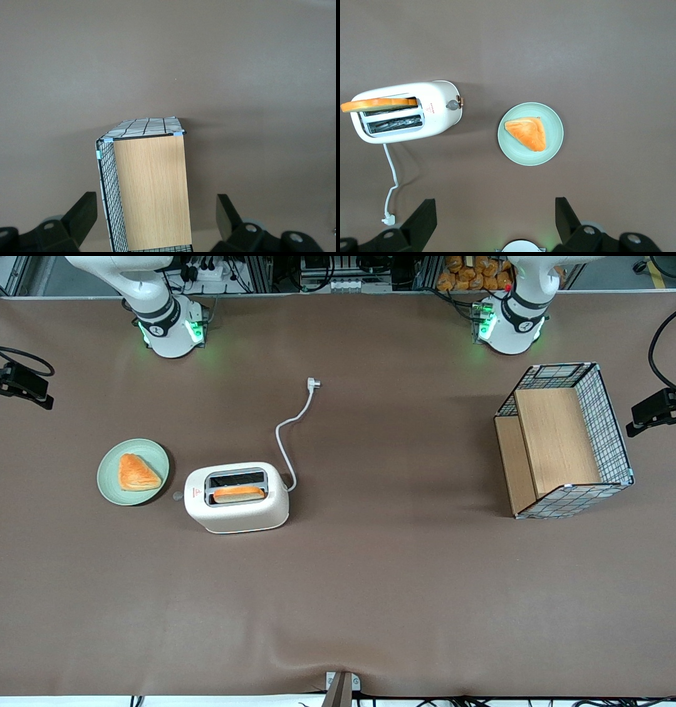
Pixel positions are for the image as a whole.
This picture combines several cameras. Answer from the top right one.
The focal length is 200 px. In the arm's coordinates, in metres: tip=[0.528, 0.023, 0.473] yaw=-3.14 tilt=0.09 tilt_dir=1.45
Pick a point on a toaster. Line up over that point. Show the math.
Toaster: pixel (434, 113)
Spot straight below the gripper: (509, 111)
Gap right in the image ≈ -0.166 m
Gap up in the image ≈ 0.020 m
Image right, in the arm's axes = (cos(yaw), sin(yaw)) = (cos(-3.14), sin(-3.14)) = (-1.000, -0.002)
Image up, in the arm's axes = (-sin(yaw), cos(yaw)) = (0.002, -1.000)
Move = gap right × image right + gap up × image up = -0.166 × (-1.000, -0.002) + 0.020 × (0.002, -1.000) = (0.166, -0.020) m
Goal = tip + move = (0.528, 0.023) + (0.166, -0.020) = (0.694, 0.003) m
Distance to move = √(0.166² + (-0.020)²) = 0.167 m
Already lined up (within 0.02 m)? 0.167 ≥ 0.02, so no
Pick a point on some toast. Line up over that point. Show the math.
Toast: pixel (379, 104)
Spot straight below the gripper: (509, 111)
Gap right in the image ≈ -0.246 m
Gap up in the image ≈ 0.048 m
Image right, in the arm's axes = (cos(yaw), sin(yaw)) = (cos(-3.14), sin(-3.14)) = (-1.000, -0.002)
Image up, in the arm's axes = (-sin(yaw), cos(yaw)) = (0.002, -1.000)
Move = gap right × image right + gap up × image up = -0.246 × (-1.000, -0.002) + 0.048 × (0.002, -1.000) = (0.246, -0.048) m
Goal = tip + move = (0.528, 0.023) + (0.246, -0.048) = (0.774, -0.025) m
Distance to move = √(0.246² + (-0.048)²) = 0.251 m
Already lined up (within 0.02 m)? 0.251 ≥ 0.02, so no
